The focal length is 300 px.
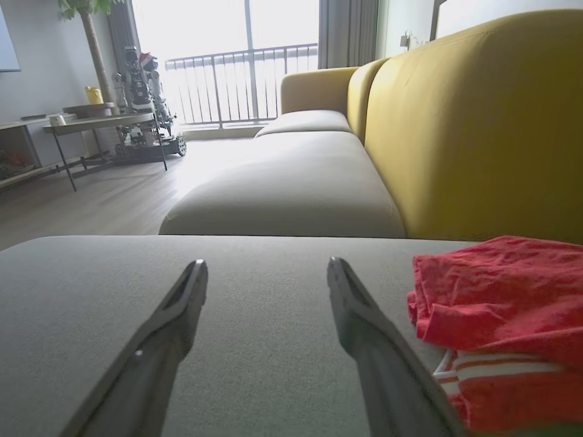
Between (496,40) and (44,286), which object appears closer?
(44,286)

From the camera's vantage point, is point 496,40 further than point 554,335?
Yes

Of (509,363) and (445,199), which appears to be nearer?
(509,363)

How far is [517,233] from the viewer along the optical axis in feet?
1.773

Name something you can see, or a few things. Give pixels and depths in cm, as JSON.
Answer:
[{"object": "yellow backrest", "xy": [481, 121], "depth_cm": 49.7}]

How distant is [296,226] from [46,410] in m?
0.502

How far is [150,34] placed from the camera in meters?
3.233

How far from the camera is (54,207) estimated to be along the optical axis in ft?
5.859

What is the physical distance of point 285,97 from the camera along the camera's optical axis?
269.1cm

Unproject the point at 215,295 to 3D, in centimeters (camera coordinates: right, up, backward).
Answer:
(-8.8, -8.9, -33.8)

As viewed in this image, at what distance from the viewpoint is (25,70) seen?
2248mm

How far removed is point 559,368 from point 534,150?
398 mm

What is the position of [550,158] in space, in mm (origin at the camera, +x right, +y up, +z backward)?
(397, 92, -487)

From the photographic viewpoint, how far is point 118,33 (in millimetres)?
3056

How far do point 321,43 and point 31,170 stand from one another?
2.933m

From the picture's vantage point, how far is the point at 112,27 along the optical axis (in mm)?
3031

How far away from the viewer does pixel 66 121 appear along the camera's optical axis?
219.5 centimetres

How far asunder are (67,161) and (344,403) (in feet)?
9.541
